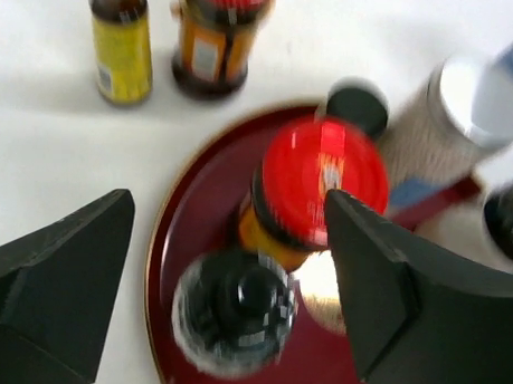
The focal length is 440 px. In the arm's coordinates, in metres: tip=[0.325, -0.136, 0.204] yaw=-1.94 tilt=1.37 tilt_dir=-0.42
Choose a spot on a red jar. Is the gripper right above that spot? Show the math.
Red jar: pixel (314, 156)
Going straight down, the gripper lands at: (194, 257)
Error right in the image ≈ 0.054 m
Error up in the image ≈ 0.046 m
Image right, in the arm's axes = (cos(yaw), sin(yaw)) = (cos(-1.94), sin(-1.94)) = (-0.361, -0.933)
Image up, in the arm's axes = (-sin(yaw), cos(yaw)) = (0.933, -0.361)
Move = error right × image right + error up × image up = 0.054 × (-0.361, -0.933) + 0.046 × (0.933, -0.361) = (0.023, -0.067) m
New position = tip + move = (0.325, -0.136) + (0.023, -0.067) = (0.348, -0.203) m
Distance to move = √(0.023² + (-0.067)²) = 0.071 m
Lined up (within 0.02 m)? 0.071 ≥ 0.02, so no
